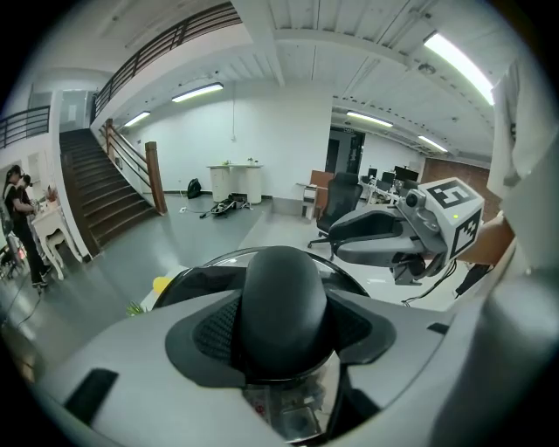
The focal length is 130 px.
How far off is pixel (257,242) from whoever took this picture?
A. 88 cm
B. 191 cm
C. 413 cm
B.
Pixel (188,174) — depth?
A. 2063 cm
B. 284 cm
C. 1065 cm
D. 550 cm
B.
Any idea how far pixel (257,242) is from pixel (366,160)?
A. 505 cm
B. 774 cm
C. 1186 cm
A.
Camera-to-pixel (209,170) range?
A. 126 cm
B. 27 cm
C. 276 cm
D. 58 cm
C.
